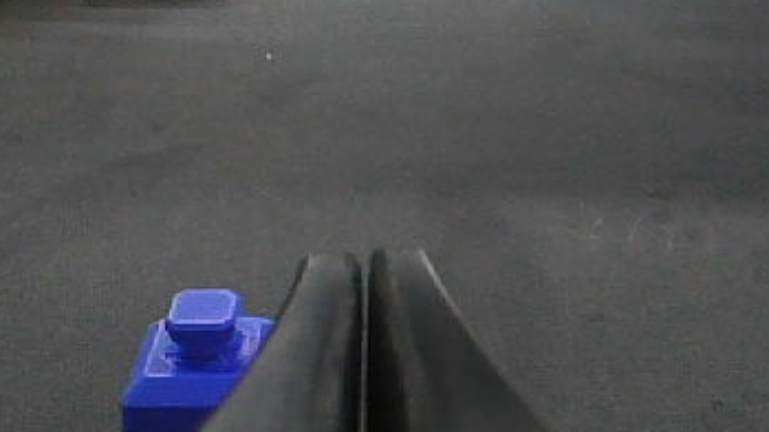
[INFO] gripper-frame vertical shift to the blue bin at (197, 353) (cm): down 13.1
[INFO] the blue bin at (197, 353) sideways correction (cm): left 4.7
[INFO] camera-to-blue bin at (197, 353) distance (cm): 33.1
